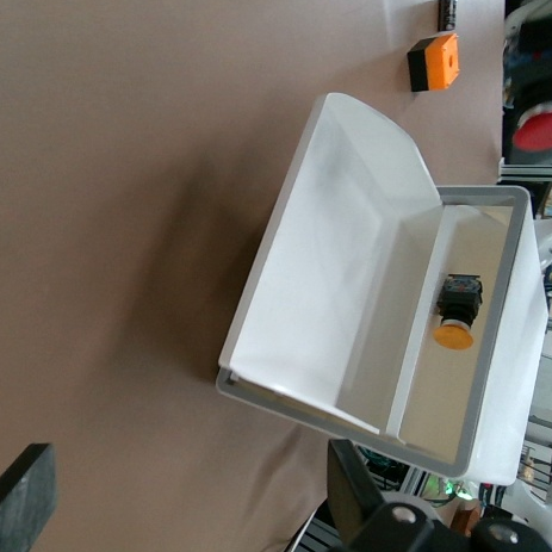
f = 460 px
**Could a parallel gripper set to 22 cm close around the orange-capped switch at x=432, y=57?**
yes

